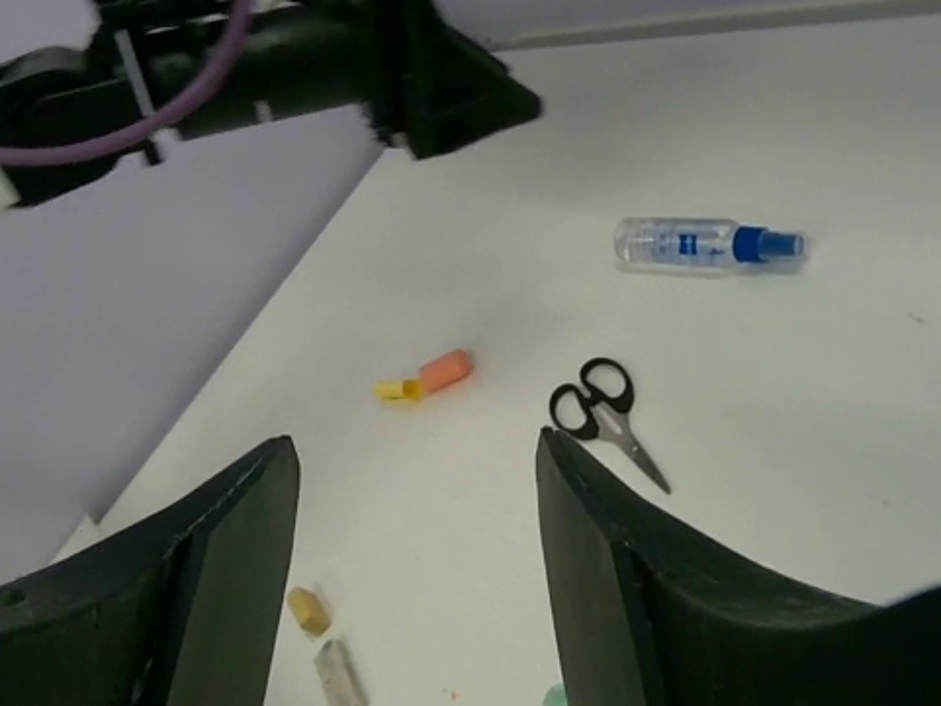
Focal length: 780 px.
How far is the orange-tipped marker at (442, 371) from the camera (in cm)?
60.3
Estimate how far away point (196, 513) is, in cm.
10.2
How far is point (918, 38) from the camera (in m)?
0.526
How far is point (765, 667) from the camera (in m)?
0.046
